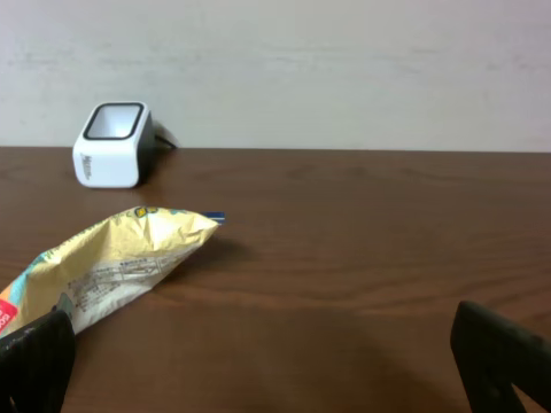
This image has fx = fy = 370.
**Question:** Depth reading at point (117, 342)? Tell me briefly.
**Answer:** I'd say 288 mm.

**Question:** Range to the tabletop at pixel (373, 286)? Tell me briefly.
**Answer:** 342 mm from the camera.

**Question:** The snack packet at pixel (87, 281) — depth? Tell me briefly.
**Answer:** I'd say 276 mm.

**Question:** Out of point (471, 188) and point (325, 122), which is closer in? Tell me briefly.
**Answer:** Point (471, 188) is in front.

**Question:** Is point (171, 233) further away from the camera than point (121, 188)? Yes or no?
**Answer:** No

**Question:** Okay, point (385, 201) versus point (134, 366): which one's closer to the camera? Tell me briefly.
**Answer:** I'd say point (134, 366).

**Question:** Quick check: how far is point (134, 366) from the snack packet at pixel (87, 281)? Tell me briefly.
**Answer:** About 73 mm, straight-line.

